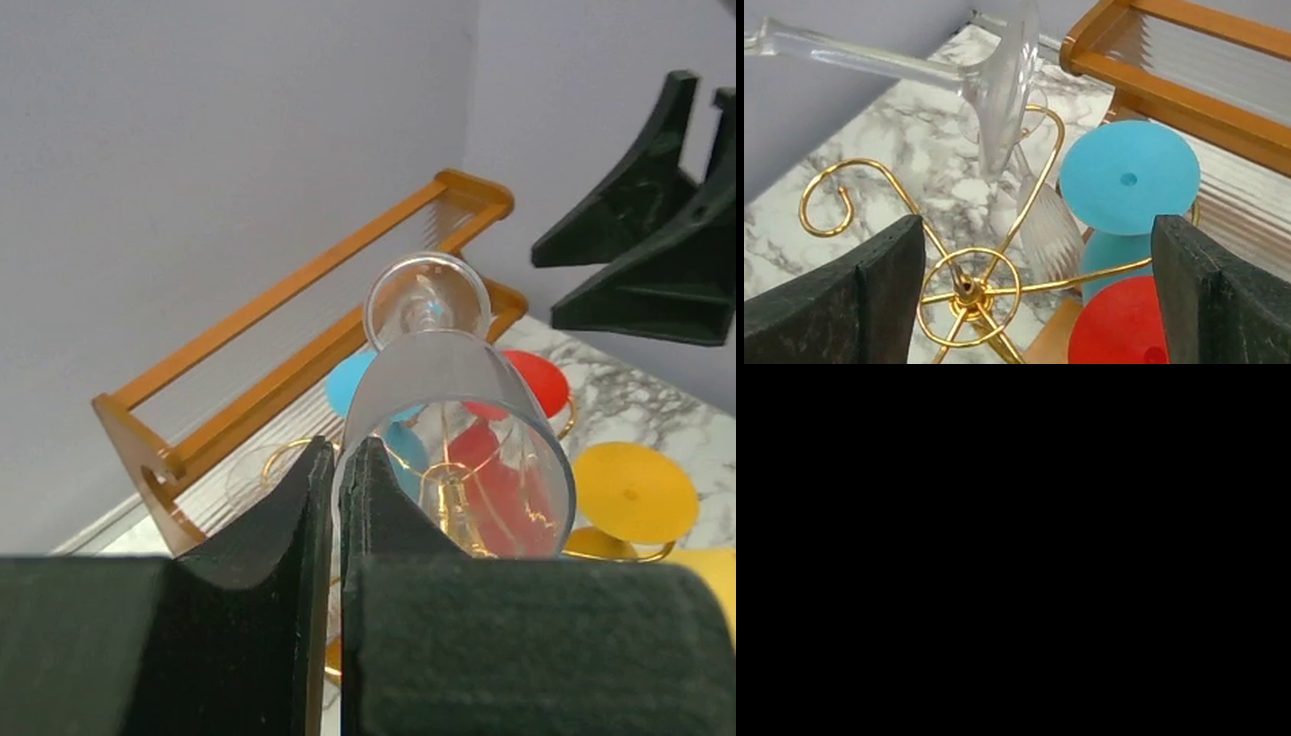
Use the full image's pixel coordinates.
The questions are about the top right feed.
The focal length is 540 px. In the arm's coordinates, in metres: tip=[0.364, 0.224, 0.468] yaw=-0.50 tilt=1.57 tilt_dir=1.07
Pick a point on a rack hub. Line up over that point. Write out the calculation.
Rack hub: pixel (969, 292)
Where the gripper would land: (1087, 357)
Gap right in the image ≈ -0.063 m
Gap up in the image ≈ 0.044 m
Image right, in the arm's axes = (cos(yaw), sin(yaw)) = (cos(-0.50), sin(-0.50)) = (0.878, -0.479)
Image up, in the arm's axes = (-sin(yaw), cos(yaw)) = (0.479, 0.878)
Move = gap right · image right + gap up · image up = -0.063 · (0.878, -0.479) + 0.044 · (0.479, 0.878) = (-0.034, 0.069) m
New position = tip + move = (0.364, 0.224) + (-0.034, 0.069) = (0.330, 0.293) m
Length of the move = √((-0.034)² + 0.069²) = 0.077 m
Already lined up (within 0.02 m)? 0.077 ≥ 0.02, so no
